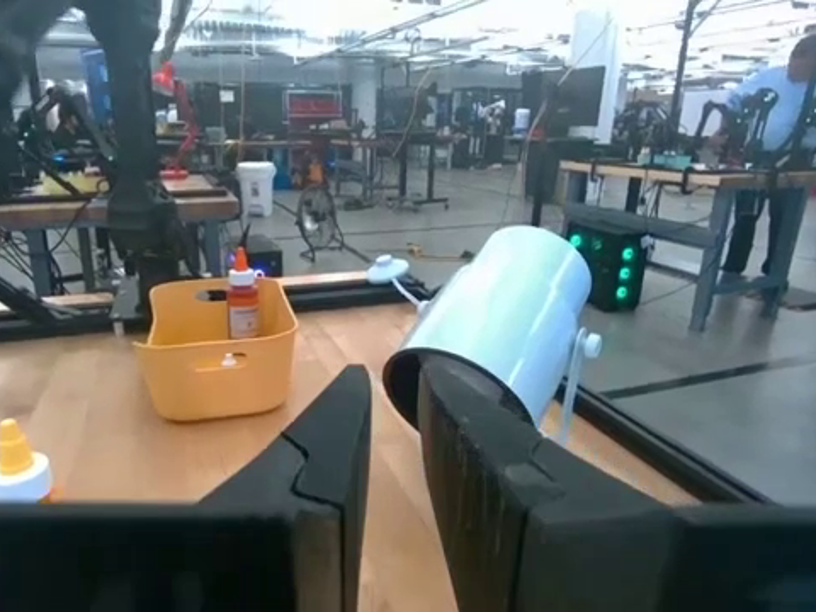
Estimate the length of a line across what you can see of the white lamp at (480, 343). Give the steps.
Physical span: about 13.3 cm
Opposite edges: (391, 358), (581, 327)
Span in the image = sqrt((581 - 391)^2 + (358 - 327)^2) = 193 px
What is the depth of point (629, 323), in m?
2.862
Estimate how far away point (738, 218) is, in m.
3.038
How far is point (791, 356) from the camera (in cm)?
246.7
